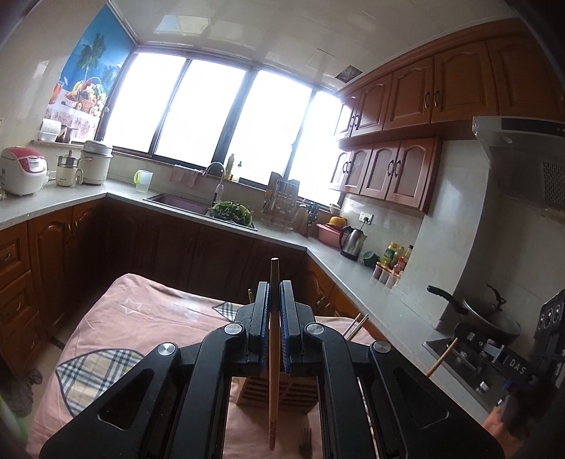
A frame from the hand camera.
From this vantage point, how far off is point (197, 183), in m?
1.723 m
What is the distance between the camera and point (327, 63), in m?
1.391 m
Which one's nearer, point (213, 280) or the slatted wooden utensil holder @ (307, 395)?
the slatted wooden utensil holder @ (307, 395)
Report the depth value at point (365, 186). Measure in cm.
141.0 cm
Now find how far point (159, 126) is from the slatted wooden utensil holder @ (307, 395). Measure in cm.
221.1 cm
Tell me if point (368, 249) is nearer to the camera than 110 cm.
nope
